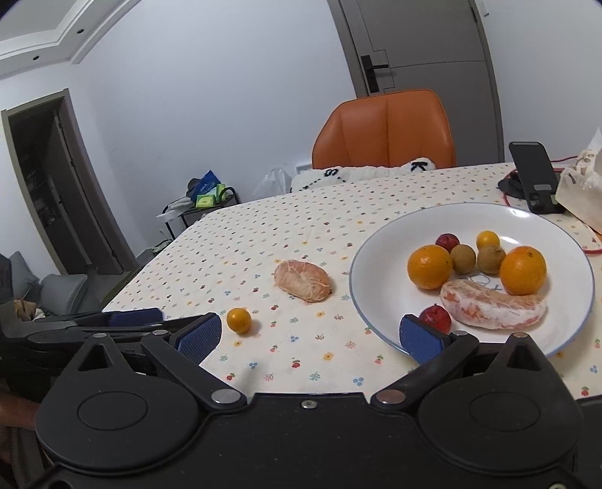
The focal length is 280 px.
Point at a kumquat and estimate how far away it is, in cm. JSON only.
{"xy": [239, 320], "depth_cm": 24.4}
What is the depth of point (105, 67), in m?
1.60
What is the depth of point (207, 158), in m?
1.92
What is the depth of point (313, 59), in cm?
141.3
